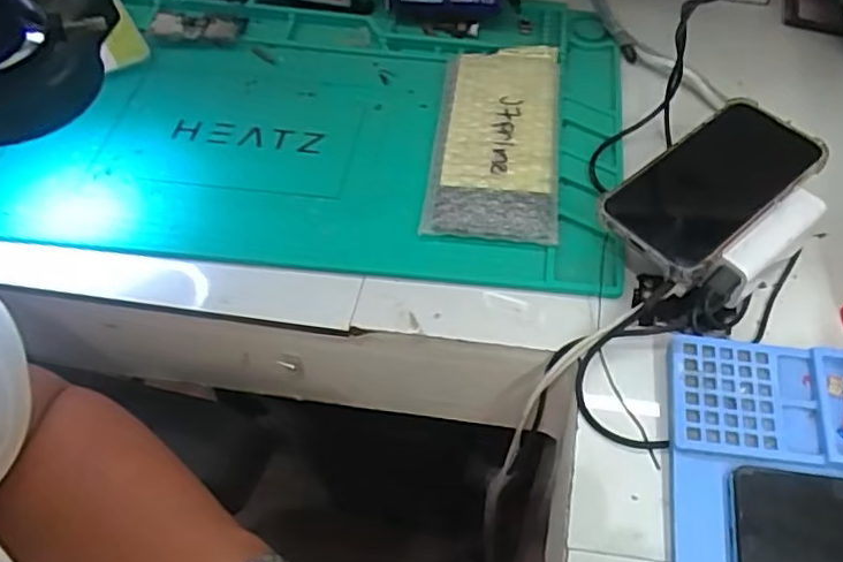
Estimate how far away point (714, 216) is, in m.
0.42
